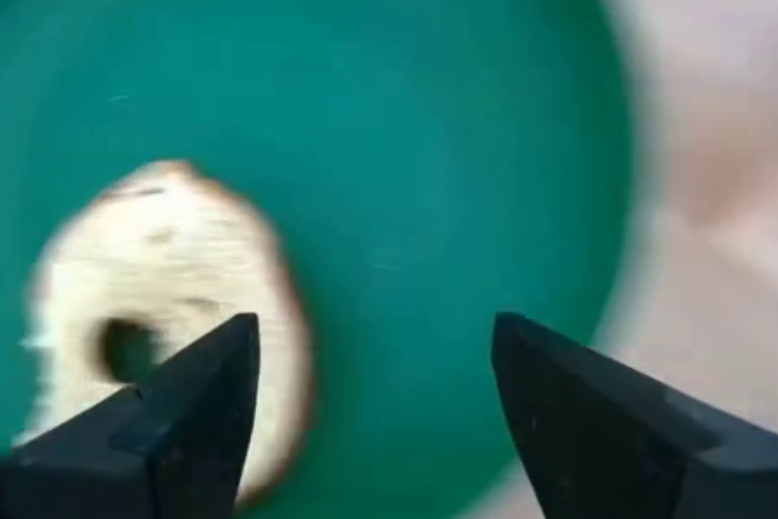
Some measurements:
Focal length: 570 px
Distance from the jaw tips to the green plate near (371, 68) along the approach axis in inches? Roughly is fine. Spell it out.
=> four inches
